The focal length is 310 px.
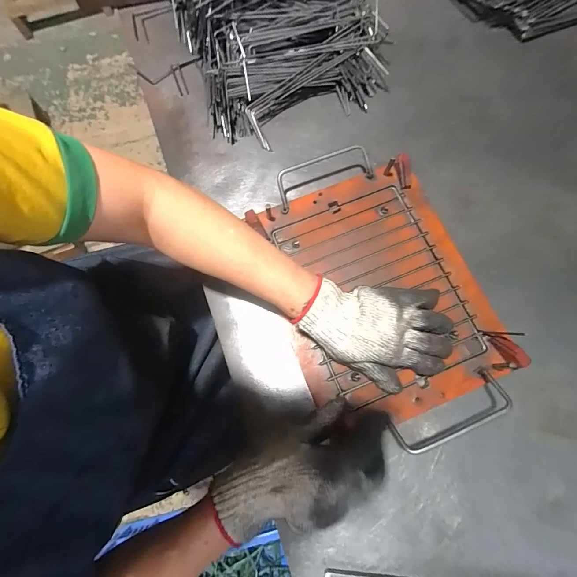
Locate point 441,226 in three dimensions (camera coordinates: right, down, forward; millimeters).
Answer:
(208, -84, 421)

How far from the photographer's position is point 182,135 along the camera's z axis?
0.469 metres

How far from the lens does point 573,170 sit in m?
0.460

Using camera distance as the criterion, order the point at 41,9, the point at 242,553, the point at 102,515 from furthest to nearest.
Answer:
the point at 41,9
the point at 242,553
the point at 102,515

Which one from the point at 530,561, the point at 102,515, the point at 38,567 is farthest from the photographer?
the point at 530,561

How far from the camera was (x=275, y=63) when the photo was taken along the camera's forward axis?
1.491ft

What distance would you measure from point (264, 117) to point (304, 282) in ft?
1.010

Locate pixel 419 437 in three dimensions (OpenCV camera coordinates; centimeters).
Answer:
(15.2, 17.3, 36.0)

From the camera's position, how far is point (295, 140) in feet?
1.532

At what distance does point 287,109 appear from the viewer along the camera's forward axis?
0.480m

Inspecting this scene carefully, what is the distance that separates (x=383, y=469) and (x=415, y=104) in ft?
1.688

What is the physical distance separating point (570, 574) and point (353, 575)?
225mm

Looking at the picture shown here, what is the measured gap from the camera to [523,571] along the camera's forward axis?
0.323m

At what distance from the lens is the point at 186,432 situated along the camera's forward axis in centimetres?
44.3

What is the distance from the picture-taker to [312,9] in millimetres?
474

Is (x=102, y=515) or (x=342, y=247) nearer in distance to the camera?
(x=102, y=515)

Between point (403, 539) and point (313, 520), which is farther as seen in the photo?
point (403, 539)

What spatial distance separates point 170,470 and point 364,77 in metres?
0.621

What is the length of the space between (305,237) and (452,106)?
0.326 m

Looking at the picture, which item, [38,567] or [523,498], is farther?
[523,498]

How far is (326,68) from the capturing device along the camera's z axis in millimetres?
466

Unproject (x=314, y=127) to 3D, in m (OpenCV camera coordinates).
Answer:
(0.040, -0.247, 0.474)

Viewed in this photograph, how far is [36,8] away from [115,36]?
1.236ft
